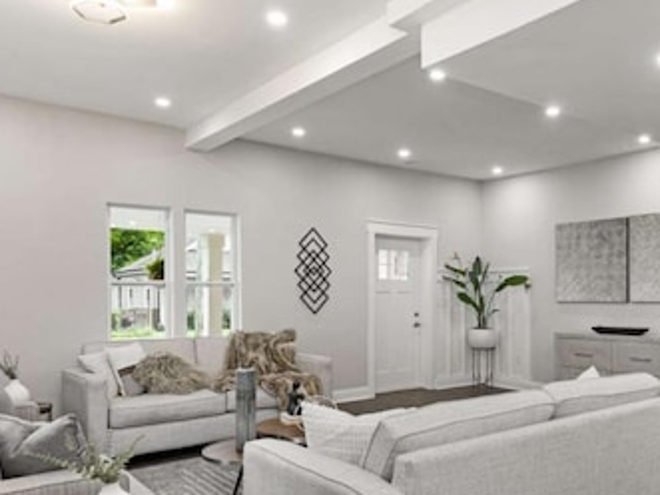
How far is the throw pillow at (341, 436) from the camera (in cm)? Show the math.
Opposite edges: (301, 414), (376, 425)
Real size ~ 28.8 cm
Size in pixels = sqrt((376 - 301)**2 + (425 - 414)**2) = 76 px
Focal length ~ 610 px
Distance = focal length * real size / size in pixels = 610 * 28.8 / 76 = 231.2 cm
